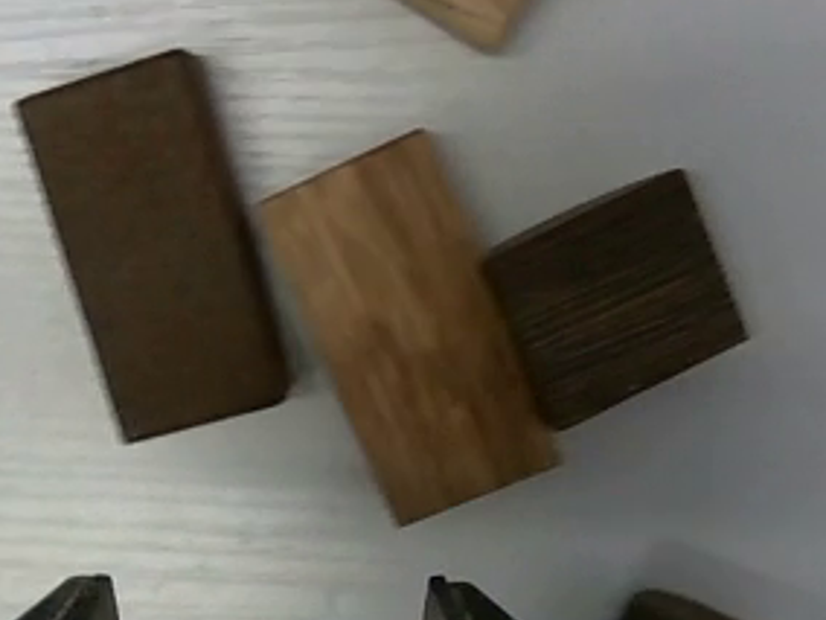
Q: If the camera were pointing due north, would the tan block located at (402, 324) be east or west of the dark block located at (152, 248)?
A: East.
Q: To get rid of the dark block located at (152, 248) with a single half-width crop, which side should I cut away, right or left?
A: Left.
